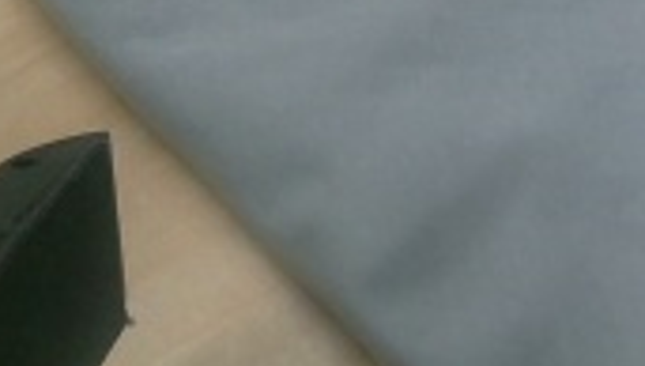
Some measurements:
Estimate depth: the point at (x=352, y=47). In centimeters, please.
Approximately 16.1cm.
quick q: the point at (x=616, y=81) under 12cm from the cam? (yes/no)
No.
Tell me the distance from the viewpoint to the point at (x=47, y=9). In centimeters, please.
Approximately 16.4cm.
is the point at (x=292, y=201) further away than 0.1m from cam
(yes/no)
Yes.
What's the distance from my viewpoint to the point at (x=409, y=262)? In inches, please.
Approximately 5.5in.
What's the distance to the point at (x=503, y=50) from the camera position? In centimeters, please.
Approximately 16.6cm.
